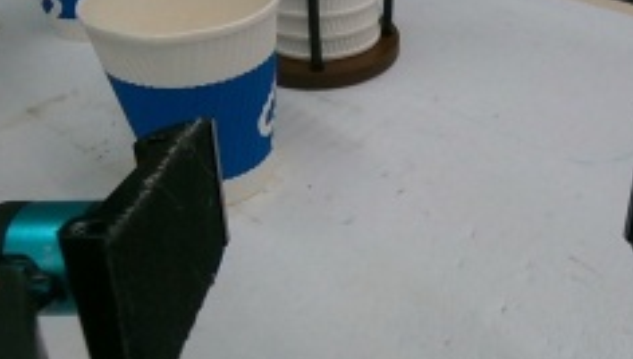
Estimate the real-world distance between pixel column 28, row 301 and pixel column 210, row 352. (in cm) Answer: Around 15.6 cm, point to point.
Tell me the distance from the viewpoint to pixel column 108, row 352. (in cm) Answer: Looks like 7.8 cm.
Looking at this photo, what's the depth of pixel column 210, row 352? (in cm) Answer: 21.8 cm, roughly.
